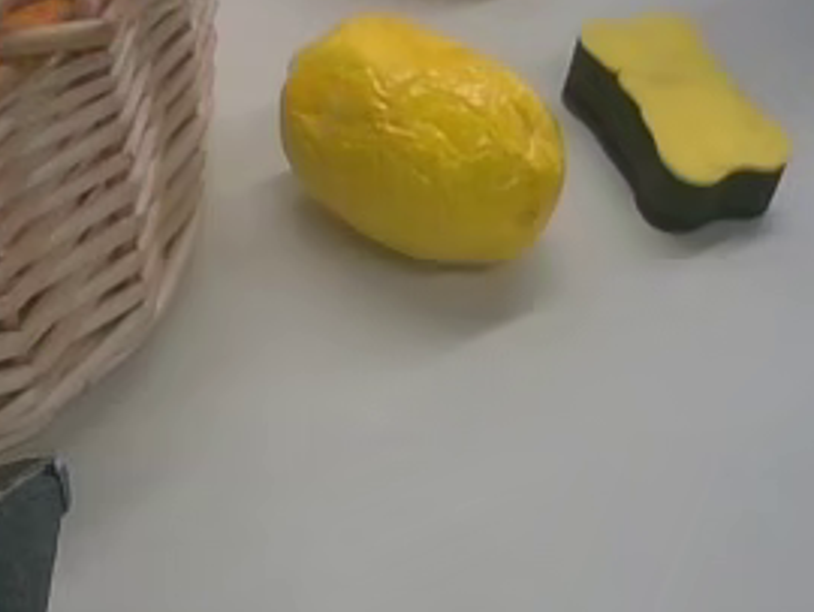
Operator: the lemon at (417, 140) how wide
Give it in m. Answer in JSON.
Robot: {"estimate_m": 0.049}
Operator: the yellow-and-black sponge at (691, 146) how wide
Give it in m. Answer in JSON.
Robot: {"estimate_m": 0.038}
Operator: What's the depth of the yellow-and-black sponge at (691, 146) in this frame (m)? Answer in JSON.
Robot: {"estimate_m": 0.303}
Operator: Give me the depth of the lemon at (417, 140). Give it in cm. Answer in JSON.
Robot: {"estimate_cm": 26.6}
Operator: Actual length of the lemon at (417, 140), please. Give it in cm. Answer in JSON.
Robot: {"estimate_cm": 6.9}
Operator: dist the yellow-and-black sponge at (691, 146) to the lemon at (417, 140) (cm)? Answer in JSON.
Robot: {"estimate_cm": 8.2}
